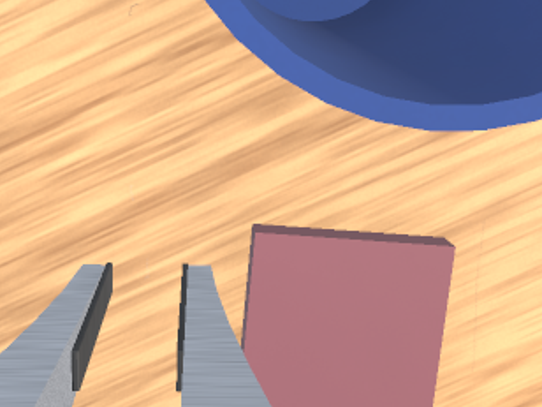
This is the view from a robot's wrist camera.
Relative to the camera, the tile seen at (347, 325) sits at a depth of 189 mm.
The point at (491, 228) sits 197 mm from the camera.
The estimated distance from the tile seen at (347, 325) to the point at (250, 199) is 41 mm.
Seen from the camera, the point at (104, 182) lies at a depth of 182 mm.
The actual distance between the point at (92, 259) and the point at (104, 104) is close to 41 mm.
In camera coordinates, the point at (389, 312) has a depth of 190 mm.
